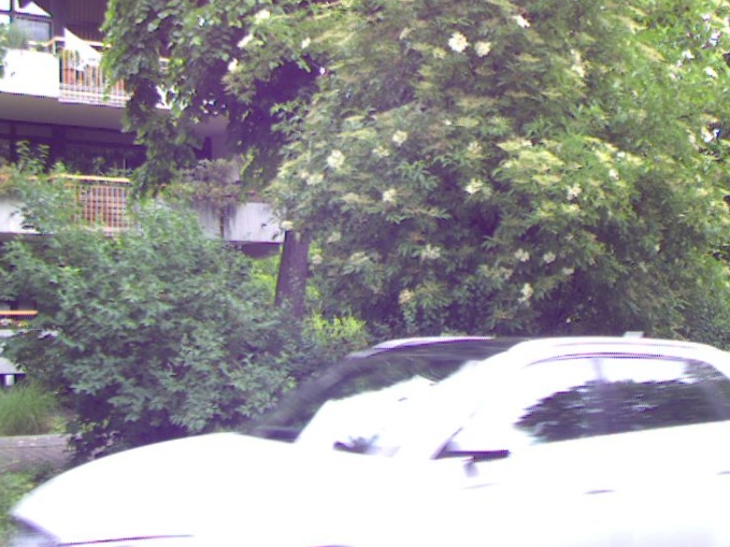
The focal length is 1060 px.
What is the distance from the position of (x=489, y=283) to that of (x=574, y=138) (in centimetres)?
130

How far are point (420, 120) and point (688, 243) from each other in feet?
8.51

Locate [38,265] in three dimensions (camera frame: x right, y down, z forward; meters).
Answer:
(-2.85, -0.06, 9.15)

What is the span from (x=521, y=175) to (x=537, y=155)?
228 millimetres

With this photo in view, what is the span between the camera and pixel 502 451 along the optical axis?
4399 mm

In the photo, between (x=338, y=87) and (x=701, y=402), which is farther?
(x=338, y=87)

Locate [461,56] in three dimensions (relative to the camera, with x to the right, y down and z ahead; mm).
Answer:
(808, -1758, 9013)

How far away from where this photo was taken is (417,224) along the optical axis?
29.2ft

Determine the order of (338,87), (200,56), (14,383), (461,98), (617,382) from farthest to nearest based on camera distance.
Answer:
1. (14,383)
2. (200,56)
3. (338,87)
4. (461,98)
5. (617,382)

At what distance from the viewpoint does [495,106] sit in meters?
8.88

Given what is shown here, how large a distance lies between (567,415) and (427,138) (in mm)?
4282

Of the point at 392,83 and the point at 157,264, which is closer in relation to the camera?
the point at 157,264

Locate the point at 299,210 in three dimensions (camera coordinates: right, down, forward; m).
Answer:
(-0.57, -0.52, 9.12)

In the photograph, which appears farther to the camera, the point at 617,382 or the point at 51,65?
the point at 51,65

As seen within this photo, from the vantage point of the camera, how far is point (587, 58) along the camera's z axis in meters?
9.33

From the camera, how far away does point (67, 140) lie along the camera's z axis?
82.9 feet

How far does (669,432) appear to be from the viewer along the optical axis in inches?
193

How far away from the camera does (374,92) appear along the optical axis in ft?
31.3

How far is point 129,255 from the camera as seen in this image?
9289mm

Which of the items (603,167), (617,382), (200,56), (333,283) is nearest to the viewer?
(617,382)

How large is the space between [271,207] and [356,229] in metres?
0.94

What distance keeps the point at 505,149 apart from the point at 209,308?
2.92 m

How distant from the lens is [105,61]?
46.6 ft
